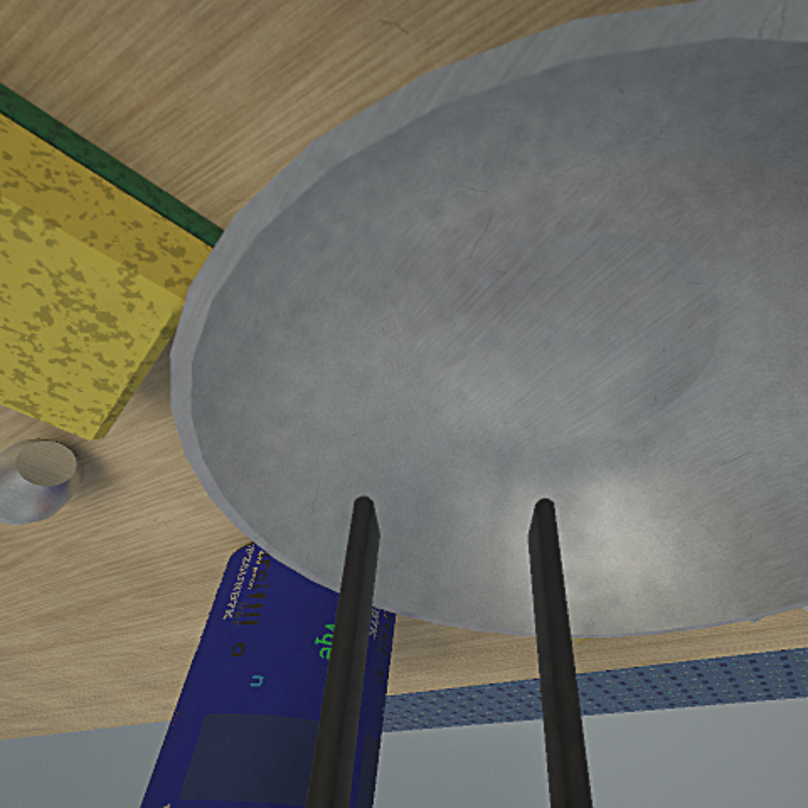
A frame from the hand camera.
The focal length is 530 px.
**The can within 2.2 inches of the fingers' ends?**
no

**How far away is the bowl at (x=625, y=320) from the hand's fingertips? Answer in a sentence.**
The Euclidean distance from the gripper fingertips to the bowl is 2.3 inches.

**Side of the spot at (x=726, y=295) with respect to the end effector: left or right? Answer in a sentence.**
Relative to the end effector, the spot at (x=726, y=295) falls on the right.

